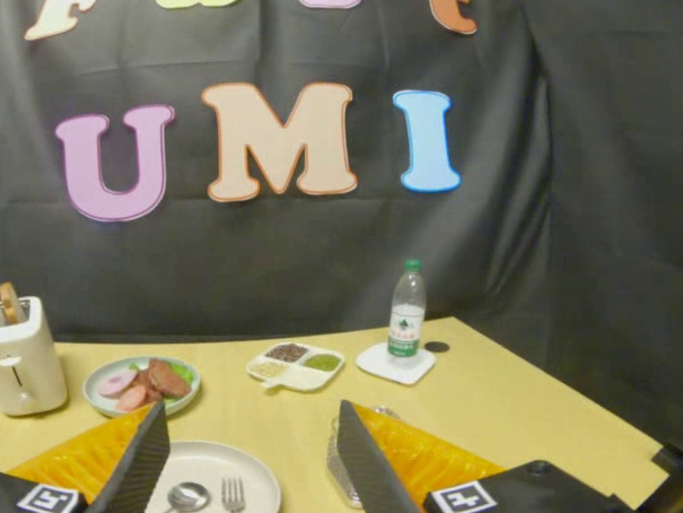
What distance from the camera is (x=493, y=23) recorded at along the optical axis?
2.910ft

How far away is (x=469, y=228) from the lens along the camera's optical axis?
3.080 ft

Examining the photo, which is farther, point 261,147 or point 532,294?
point 532,294

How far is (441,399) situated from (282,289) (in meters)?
0.477

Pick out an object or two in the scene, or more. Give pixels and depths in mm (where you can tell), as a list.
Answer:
- pale yellow wooden tabletop [493, 406]: 530 mm
- cream two-slot toaster [18, 364]: 367 mm
- clear plastic water bottle [406, 313]
- small green-rimmed plate [105, 402]
- white square coaster [384, 367]: 680 mm

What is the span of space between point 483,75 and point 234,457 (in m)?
1.169

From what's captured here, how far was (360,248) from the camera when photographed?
90.2 cm

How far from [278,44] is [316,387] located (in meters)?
0.873

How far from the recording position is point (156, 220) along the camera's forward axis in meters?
0.768

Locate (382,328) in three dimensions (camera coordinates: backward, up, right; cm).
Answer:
(-92.9, -20.7, 10.8)

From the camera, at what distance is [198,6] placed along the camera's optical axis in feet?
2.263

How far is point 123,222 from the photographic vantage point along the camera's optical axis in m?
0.748

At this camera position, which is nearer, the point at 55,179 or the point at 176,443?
the point at 176,443

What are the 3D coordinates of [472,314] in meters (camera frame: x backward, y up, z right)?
(-1.003, -0.184, 0.380)

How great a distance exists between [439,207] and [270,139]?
0.464m

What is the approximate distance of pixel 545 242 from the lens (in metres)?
1.013

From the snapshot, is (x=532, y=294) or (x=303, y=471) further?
(x=532, y=294)

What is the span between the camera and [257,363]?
67.3 centimetres
